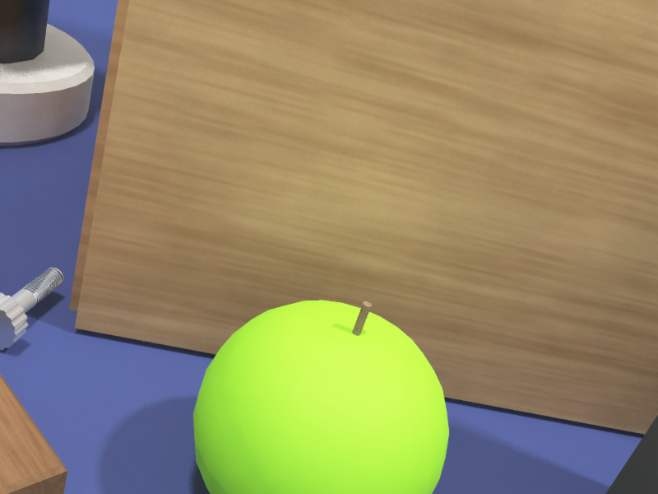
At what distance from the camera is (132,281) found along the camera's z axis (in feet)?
0.911

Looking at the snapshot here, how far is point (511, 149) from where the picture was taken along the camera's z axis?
0.262 meters

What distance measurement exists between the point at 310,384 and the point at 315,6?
11.5 centimetres

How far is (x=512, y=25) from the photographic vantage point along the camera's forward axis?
0.790 feet

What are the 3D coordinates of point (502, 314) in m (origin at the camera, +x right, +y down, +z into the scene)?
(0.068, 0.027, 0.298)

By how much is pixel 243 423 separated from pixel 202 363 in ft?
0.324

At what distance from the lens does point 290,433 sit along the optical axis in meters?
0.194

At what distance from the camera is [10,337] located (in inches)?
10.38

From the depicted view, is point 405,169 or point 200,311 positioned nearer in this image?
point 405,169

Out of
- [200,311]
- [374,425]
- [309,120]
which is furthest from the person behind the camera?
[200,311]

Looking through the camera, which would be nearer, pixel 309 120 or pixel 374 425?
pixel 374 425

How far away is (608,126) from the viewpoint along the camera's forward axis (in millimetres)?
261

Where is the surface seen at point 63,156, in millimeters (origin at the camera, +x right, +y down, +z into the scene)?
(-142, -48, 406)

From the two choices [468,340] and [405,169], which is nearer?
[405,169]

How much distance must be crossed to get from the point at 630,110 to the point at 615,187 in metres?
0.029

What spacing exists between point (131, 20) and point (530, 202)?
14.9cm

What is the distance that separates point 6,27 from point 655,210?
32.2cm

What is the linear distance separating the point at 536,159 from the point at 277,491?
0.474 feet

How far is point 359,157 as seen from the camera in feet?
0.852

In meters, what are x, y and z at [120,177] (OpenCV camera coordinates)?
(-0.071, -0.023, 0.257)

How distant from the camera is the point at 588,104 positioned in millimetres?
256

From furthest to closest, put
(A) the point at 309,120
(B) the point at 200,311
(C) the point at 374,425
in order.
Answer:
(B) the point at 200,311, (A) the point at 309,120, (C) the point at 374,425

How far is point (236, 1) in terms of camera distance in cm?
23.1
